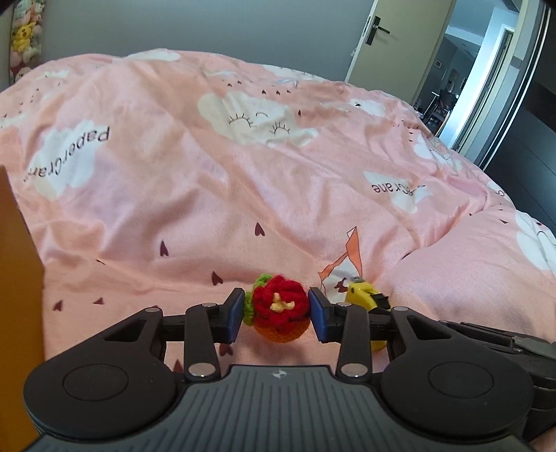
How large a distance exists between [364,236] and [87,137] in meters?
0.358

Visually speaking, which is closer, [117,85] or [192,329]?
[192,329]

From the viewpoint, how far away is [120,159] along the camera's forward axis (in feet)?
0.765

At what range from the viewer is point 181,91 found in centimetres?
36.1

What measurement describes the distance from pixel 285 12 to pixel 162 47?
0.861 metres

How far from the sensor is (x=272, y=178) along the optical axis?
0.305m

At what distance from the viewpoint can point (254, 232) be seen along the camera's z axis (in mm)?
252

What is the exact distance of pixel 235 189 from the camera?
0.280 meters

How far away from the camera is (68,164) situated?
0.235 meters

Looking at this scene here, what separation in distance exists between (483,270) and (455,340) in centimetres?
17.1

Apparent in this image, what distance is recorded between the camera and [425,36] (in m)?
1.438

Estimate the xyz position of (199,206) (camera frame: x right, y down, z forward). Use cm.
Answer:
(-7.7, -2.6, 24.4)

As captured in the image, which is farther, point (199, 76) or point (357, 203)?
point (199, 76)

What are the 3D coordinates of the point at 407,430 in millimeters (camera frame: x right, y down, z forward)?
(27, 41, 38)

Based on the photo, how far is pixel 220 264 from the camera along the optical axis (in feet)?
0.763

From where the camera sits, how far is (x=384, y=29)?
53.88 inches

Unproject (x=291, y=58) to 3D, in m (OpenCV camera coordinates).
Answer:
(0.090, -1.253, 1.564)

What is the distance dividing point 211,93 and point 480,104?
3146mm

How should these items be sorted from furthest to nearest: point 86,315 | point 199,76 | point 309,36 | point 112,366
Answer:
point 309,36 → point 199,76 → point 86,315 → point 112,366

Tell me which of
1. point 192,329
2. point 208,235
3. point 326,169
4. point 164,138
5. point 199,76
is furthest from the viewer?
point 199,76

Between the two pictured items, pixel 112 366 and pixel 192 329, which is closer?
pixel 112 366

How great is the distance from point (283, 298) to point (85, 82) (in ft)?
1.509

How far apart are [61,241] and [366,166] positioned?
0.465 m
